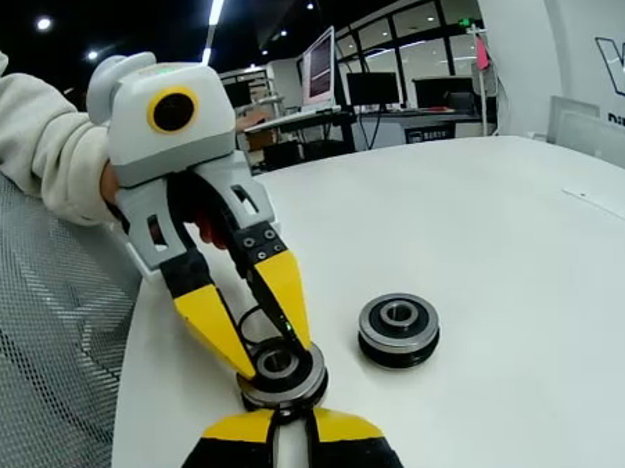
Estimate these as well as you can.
The camera is separated from the surface at (373, 237) by 0.26 m.
The actual distance between the surface at (365, 284) and the surface at (373, 237) is close to 0.07 m.
The surface at (365, 284) has a depth from the camera of 0.20 m.
In the real scene, the surface at (300, 248) and the surface at (132, 165) are separated by 0.16 m, point to point.
